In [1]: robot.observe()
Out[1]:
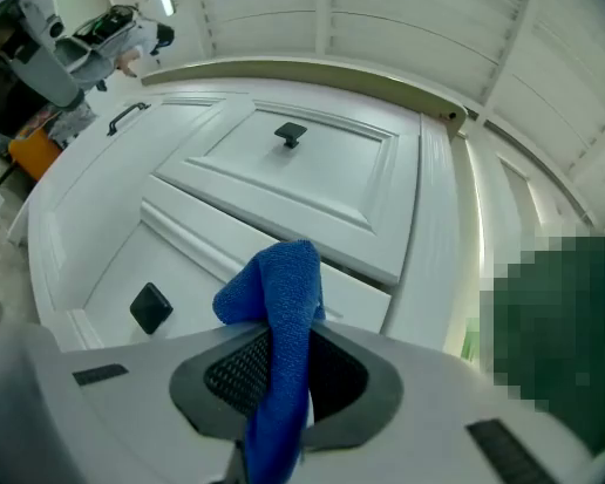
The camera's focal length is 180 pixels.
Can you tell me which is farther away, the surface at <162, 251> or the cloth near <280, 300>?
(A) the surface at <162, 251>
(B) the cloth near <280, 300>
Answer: (A)
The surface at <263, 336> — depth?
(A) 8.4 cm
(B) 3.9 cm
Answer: (A)
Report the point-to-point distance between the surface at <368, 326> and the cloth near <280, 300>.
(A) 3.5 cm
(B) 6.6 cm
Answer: (B)
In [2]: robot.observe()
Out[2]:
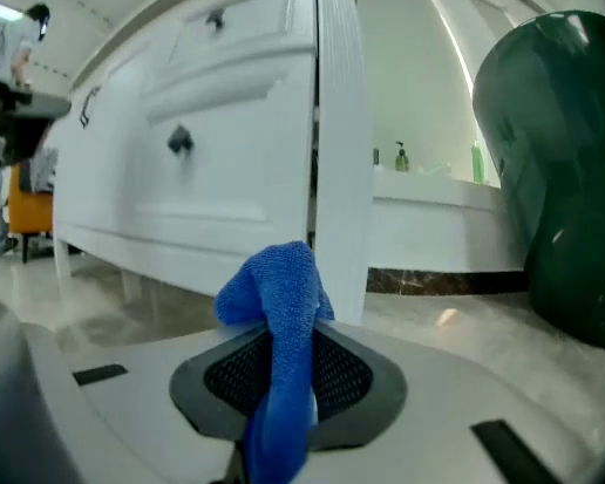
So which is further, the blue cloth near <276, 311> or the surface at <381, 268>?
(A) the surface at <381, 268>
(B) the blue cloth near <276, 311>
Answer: (A)
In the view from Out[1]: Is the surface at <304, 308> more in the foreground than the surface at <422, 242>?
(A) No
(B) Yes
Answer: (B)
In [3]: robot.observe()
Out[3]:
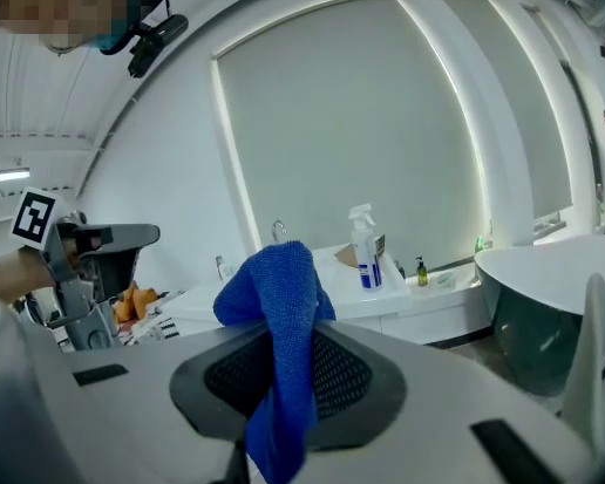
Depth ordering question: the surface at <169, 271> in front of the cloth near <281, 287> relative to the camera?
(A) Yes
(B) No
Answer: (B)
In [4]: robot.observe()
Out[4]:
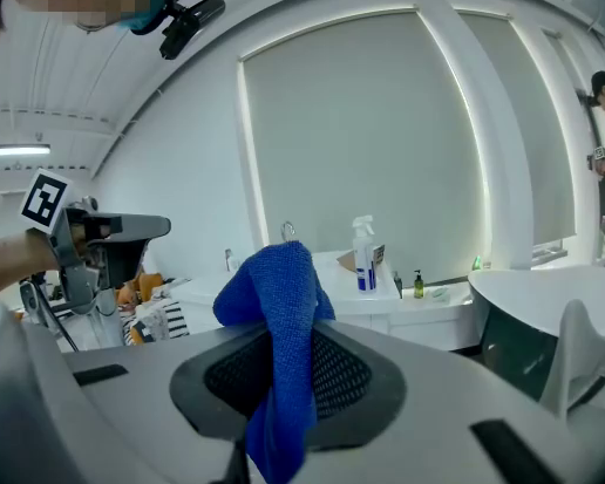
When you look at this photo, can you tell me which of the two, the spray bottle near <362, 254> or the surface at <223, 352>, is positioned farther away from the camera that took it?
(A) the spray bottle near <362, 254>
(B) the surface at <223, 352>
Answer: (A)
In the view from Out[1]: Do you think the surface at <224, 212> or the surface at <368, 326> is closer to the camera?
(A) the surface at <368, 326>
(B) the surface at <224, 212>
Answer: (A)
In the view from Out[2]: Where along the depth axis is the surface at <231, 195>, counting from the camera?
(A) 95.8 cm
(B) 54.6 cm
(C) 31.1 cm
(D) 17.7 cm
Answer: (D)
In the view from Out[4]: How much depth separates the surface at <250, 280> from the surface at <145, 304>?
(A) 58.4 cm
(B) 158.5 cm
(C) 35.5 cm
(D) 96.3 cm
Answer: (D)
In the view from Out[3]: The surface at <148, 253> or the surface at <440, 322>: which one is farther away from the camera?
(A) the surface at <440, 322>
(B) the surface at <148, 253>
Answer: (B)
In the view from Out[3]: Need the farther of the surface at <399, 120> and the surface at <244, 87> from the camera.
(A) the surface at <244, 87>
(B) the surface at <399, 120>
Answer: (A)
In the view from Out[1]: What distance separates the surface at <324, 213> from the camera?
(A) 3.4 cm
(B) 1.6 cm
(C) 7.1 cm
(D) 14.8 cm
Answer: (D)
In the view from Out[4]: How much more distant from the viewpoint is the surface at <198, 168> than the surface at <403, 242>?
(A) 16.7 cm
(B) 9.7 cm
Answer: (A)
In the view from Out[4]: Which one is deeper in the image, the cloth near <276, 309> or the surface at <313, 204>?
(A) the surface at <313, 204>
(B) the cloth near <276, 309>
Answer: (A)
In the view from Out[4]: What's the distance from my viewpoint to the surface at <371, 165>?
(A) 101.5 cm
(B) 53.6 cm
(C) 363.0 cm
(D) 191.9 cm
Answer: (A)
